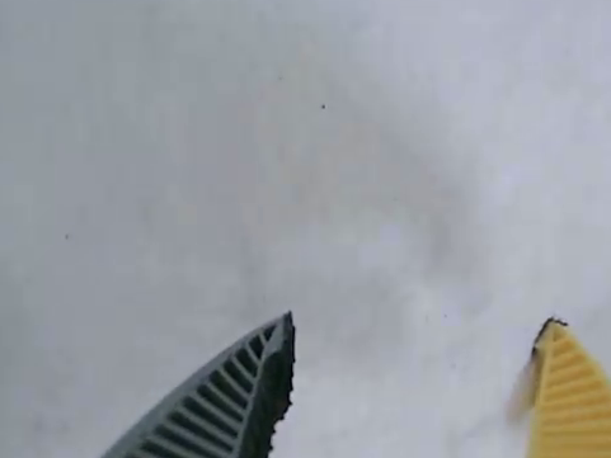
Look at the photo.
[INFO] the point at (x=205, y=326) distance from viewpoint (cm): 14
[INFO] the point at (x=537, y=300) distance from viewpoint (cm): 14
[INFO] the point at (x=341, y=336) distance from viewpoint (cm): 14
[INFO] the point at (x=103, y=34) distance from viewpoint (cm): 13
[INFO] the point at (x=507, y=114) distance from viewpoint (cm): 14
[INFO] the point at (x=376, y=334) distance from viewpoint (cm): 14
